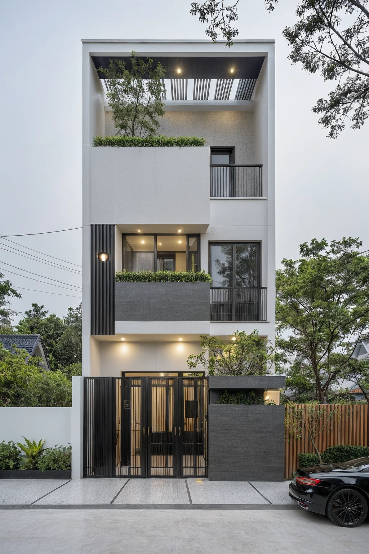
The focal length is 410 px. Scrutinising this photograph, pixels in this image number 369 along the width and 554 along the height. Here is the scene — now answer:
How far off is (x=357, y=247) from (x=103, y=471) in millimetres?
11173

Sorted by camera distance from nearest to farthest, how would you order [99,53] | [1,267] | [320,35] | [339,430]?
[320,35]
[339,430]
[99,53]
[1,267]

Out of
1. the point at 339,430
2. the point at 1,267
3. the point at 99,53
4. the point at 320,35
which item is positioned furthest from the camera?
the point at 1,267

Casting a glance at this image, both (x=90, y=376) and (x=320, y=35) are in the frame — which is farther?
(x=90, y=376)

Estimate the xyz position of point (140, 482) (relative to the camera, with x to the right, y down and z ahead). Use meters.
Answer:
(-1.03, 4.81, 9.66)

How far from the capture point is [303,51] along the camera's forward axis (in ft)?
27.8

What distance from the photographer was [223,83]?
1433 cm

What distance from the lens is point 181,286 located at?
12.1 metres

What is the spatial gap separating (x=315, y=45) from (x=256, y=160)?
603cm

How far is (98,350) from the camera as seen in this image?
1320 cm

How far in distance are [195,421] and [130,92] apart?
9.98 meters

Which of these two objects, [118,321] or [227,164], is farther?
[227,164]

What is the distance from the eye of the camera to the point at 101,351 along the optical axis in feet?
43.8

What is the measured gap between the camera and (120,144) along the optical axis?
12.6 metres

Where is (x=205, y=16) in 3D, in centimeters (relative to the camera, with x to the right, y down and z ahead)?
(37, -470, 744)

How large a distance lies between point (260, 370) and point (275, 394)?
1718 mm

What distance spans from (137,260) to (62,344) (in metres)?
19.5

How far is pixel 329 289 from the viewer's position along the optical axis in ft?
46.5

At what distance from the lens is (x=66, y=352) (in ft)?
101

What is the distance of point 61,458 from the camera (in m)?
10.0

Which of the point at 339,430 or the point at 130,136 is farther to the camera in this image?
the point at 130,136

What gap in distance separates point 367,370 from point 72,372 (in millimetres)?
12994

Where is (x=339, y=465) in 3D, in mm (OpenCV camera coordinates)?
(2925, 3558, 7793)
